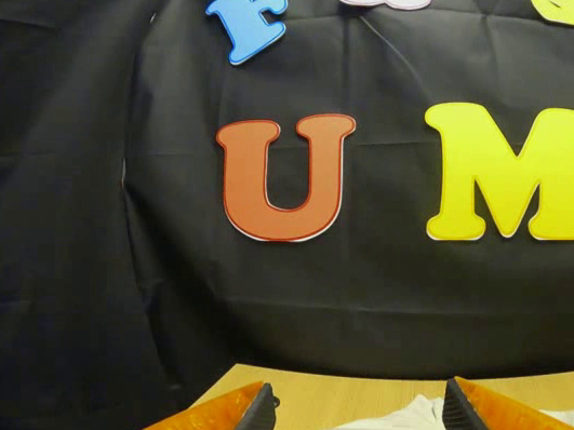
1. Under 1000 millimetres from the camera, the point at 293,72? Return a boolean.
true
2. How far away does the point at 385,228 sit from the point where this was shot (mm)? No need to be exact. Answer in a sentence.
I'd say 633 millimetres.
3. Not the pixel distance, the real one: how far is the point at 469,105 from the point at 163,155 (mm)? No need to be exact. Tell me briefly.
Best guess: 685 millimetres.
4. Find the distance between the point at 179,261 and the camera. Give it in mm. No need to be exact. Answer in a sentence.
The point at 179,261 sits about 804 millimetres away.
